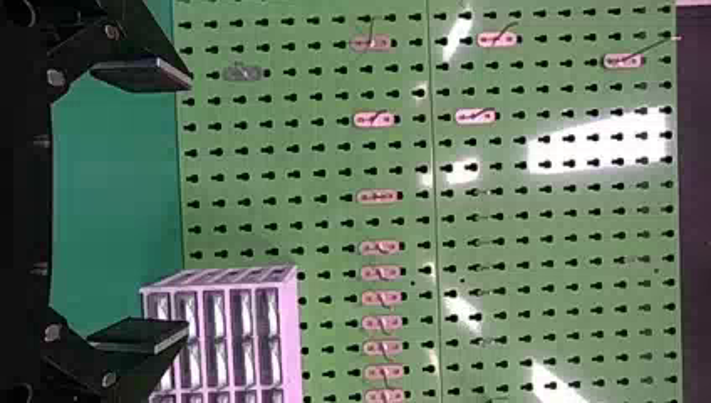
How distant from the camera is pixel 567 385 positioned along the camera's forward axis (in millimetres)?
725

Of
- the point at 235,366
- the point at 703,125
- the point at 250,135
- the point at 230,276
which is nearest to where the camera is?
the point at 235,366

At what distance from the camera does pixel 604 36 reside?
70.9 centimetres

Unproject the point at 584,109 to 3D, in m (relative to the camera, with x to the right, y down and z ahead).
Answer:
(0.457, -0.186, 0.712)

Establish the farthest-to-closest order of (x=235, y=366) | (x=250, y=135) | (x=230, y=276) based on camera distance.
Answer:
(x=250, y=135) > (x=230, y=276) > (x=235, y=366)

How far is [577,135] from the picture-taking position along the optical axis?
71.3 centimetres

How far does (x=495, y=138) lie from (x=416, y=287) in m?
0.333

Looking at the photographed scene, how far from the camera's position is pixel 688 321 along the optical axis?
141.9 cm

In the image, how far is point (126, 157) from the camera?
1.723ft

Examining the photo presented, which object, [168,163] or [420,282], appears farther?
[420,282]

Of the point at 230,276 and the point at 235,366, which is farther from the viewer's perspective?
the point at 230,276

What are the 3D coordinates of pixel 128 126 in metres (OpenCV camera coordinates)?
(-0.334, -0.114, 0.531)

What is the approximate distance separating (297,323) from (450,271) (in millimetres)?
320

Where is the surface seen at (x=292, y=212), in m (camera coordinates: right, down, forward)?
(-0.120, 0.017, 0.703)

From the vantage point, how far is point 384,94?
70.3cm

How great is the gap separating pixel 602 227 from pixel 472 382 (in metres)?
0.405

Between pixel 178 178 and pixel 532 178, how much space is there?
69.1cm

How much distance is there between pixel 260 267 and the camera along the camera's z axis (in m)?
0.689

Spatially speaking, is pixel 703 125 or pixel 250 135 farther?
pixel 703 125

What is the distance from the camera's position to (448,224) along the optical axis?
0.710 m

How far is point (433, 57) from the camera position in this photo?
70.4cm

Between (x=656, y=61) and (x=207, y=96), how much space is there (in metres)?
0.889

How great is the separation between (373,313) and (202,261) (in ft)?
1.146
